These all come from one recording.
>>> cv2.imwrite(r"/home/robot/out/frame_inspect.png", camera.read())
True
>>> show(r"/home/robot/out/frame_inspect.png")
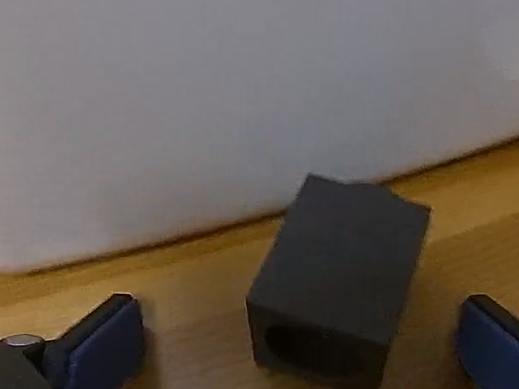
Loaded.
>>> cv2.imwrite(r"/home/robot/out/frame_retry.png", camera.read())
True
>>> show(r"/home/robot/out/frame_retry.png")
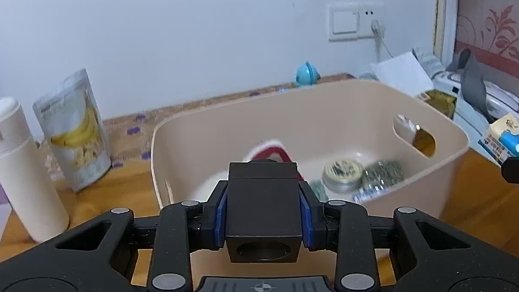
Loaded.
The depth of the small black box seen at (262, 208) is 123 millimetres.
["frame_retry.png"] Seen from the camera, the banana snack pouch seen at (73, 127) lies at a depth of 410 millimetres.
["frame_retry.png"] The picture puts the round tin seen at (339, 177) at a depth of 391 millimetres.
